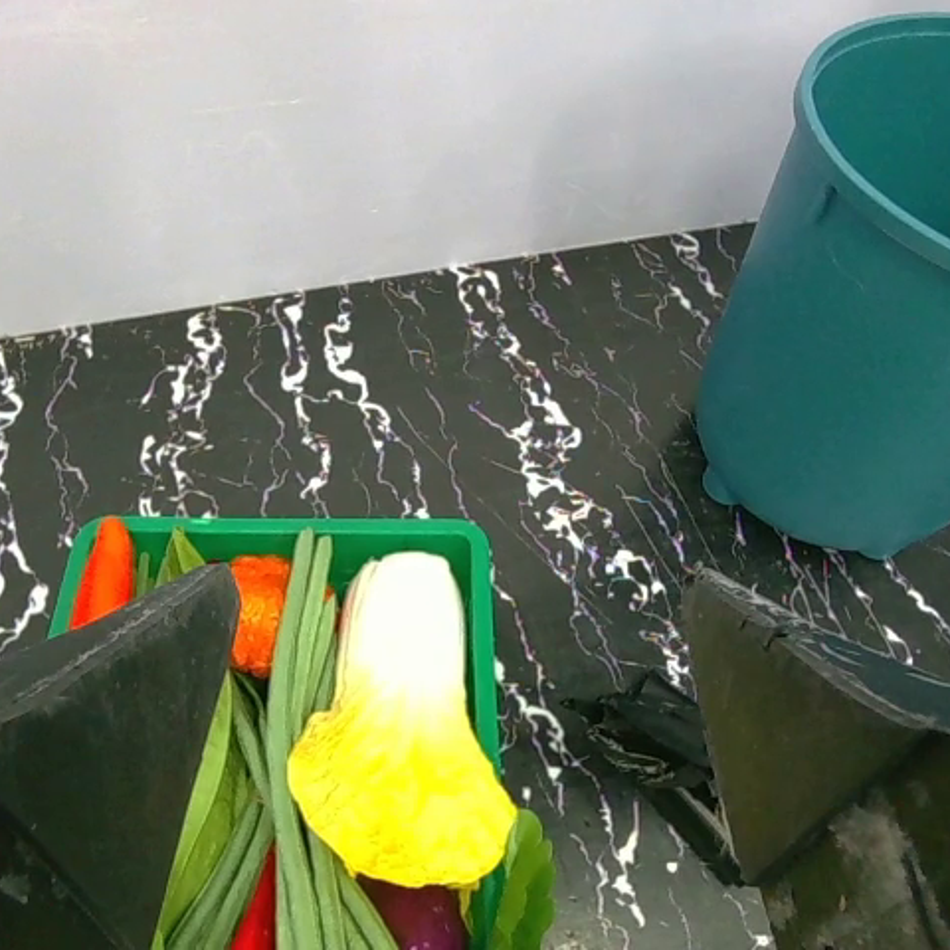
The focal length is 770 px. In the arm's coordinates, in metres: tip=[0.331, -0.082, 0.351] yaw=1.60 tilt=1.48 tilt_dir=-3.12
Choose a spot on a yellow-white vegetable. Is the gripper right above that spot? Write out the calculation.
Yellow-white vegetable: at (392, 780)
Spot straight below the gripper: (423, 826)
Offset right in the picture ≈ -0.014 m
Offset up in the picture ≈ 0.020 m
Picture right, in the arm's axes = (cos(yaw), sin(yaw)) = (cos(1.60), sin(1.60)) = (-0.029, 1.000)
Picture up, in the arm's axes = (-sin(yaw), cos(yaw)) = (-1.000, -0.029)
Move = offset right · picture right + offset up · picture up = -0.014 · (-0.029, 1.000) + 0.020 · (-1.000, -0.029) = (-0.020, -0.015) m
Goal = tip + move = (0.331, -0.082) + (-0.020, -0.015) = (0.311, -0.097) m
Distance to move = √((-0.020)² + (-0.015)²) = 0.025 m
Lined up (within 0.02 m)? 0.025 ≥ 0.02, so no
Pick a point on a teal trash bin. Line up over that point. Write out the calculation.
Teal trash bin: at (903, 355)
Spot straight below the gripper: (423, 826)
Offset right in the picture ≈ 0.227 m
Offset up in the picture ≈ 0.202 m
Picture right, in the arm's axes = (cos(yaw), sin(yaw)) = (cos(1.60), sin(1.60)) = (-0.029, 1.000)
Picture up, in the arm's axes = (-sin(yaw), cos(yaw)) = (-1.000, -0.029)
Move = offset right · picture right + offset up · picture up = 0.227 · (-0.029, 1.000) + 0.202 · (-1.000, -0.029) = (-0.209, 0.221) m
Goal = tip + move = (0.331, -0.082) + (-0.209, 0.221) = (0.122, 0.139) m
Distance to move = √((-0.209)² + 0.221²) = 0.304 m
Lined up before moving (within 0.02 m)? 0.304 ≥ 0.02, so no
